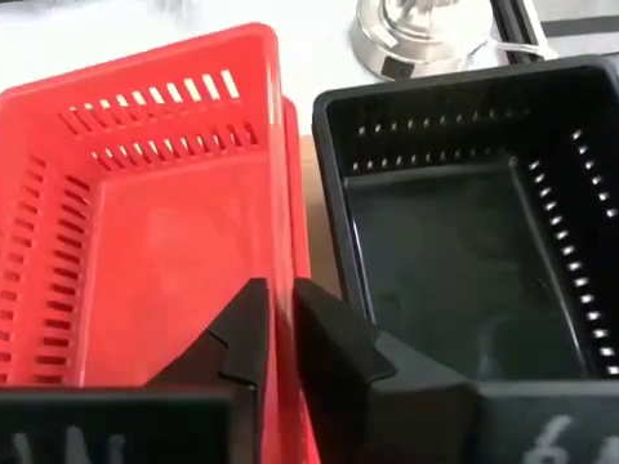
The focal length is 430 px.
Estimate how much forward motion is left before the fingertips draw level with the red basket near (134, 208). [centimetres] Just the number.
11
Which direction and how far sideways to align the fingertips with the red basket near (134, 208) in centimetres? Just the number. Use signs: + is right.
-7
